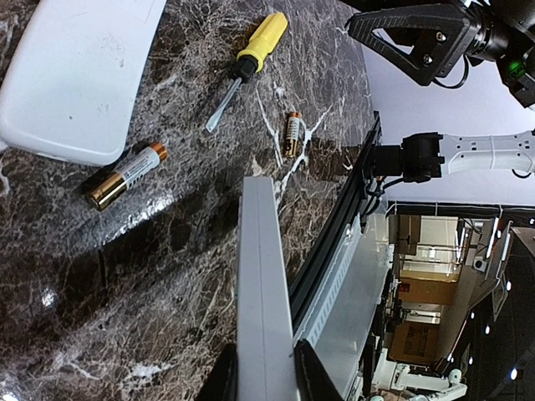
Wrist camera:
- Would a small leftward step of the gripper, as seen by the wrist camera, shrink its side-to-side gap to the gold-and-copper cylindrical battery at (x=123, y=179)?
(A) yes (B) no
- A
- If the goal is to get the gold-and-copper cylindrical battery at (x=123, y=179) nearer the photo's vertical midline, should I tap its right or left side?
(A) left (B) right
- A
